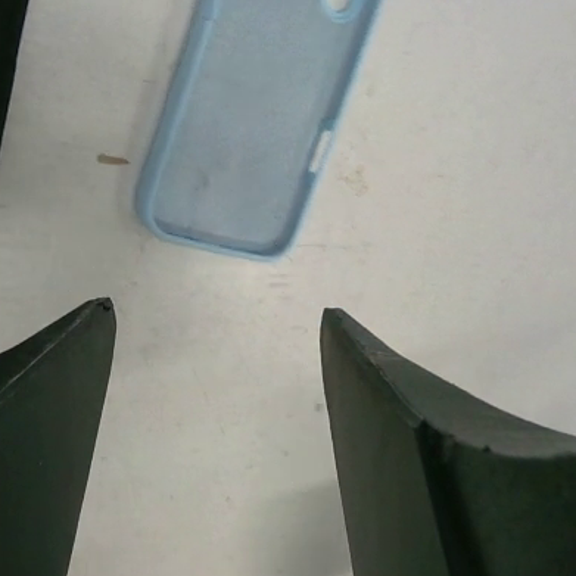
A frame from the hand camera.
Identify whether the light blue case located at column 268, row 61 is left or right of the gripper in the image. right
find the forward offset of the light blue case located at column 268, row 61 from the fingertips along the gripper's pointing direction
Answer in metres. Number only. 0.126
